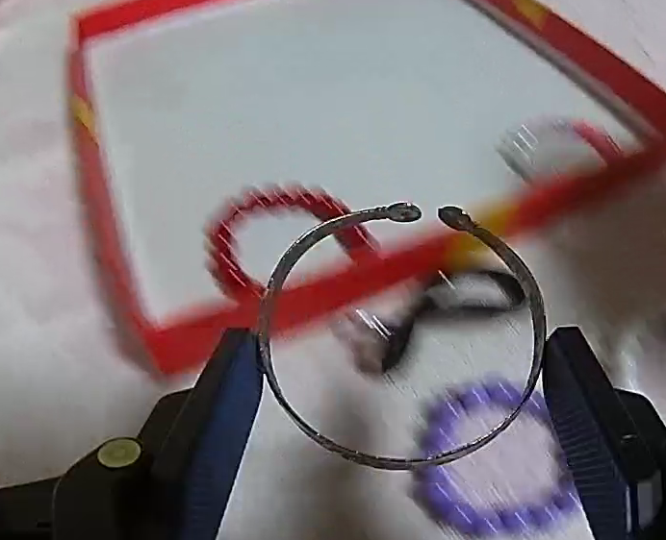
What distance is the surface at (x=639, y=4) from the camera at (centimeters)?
38.7
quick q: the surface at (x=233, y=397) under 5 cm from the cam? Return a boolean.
false
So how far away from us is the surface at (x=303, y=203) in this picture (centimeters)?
24.3
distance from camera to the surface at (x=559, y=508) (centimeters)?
16.6
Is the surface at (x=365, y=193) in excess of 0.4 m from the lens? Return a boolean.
false
